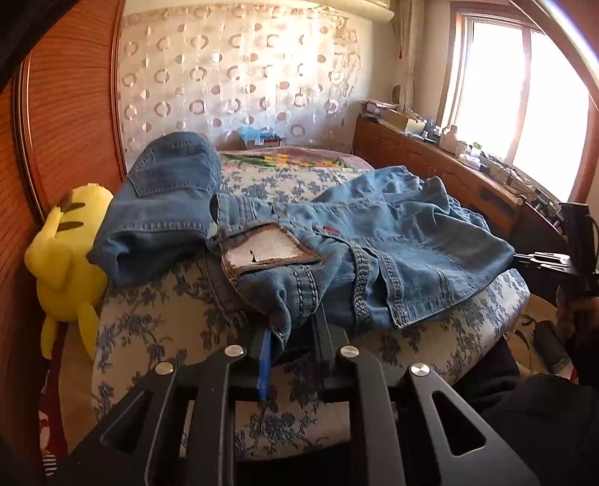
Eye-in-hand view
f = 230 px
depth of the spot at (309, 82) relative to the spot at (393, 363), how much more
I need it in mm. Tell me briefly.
Around 1464 millimeters, I think.
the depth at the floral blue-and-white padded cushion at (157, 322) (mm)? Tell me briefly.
It's 178 millimeters away.
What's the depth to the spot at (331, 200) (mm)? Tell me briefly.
I'd estimate 346 millimeters.
